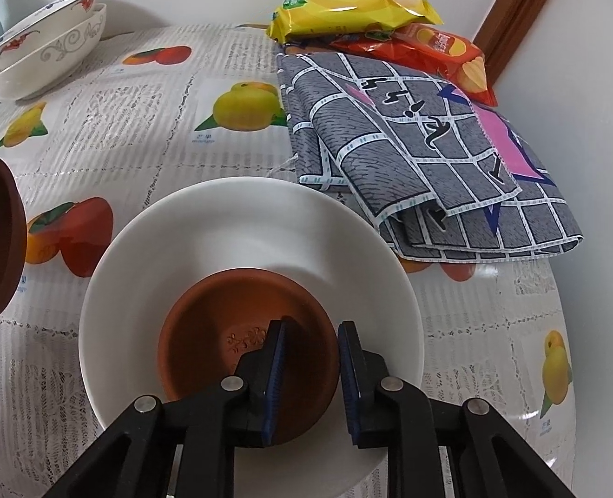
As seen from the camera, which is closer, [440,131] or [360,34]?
[440,131]

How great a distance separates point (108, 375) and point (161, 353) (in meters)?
0.024

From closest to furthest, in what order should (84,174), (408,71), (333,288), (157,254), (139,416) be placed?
(139,416), (157,254), (333,288), (84,174), (408,71)

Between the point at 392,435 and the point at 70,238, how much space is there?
0.196 metres

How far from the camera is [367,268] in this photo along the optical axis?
0.112 metres

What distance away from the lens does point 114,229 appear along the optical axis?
0.479ft

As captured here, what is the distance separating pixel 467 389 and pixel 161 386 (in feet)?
0.549

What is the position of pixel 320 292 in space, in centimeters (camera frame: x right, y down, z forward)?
(0.6, 1.9, 12.2)

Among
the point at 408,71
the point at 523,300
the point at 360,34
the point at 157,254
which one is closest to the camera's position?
the point at 157,254

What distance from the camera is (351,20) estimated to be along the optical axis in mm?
224

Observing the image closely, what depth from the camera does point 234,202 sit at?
11.0cm

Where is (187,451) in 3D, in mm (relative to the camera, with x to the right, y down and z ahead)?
(-27, 44, 48)

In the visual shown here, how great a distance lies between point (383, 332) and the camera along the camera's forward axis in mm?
104

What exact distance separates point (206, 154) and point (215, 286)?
0.380ft

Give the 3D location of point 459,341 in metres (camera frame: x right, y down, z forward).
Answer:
(0.097, 0.059, 0.157)

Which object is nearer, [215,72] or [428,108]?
[428,108]

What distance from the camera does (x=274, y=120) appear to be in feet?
0.708

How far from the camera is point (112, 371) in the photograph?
0.076m

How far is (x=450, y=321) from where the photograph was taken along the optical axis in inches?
6.39

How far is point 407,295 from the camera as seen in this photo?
4.01 inches

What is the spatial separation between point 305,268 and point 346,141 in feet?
0.223

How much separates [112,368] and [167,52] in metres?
0.333

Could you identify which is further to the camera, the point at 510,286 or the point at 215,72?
the point at 215,72
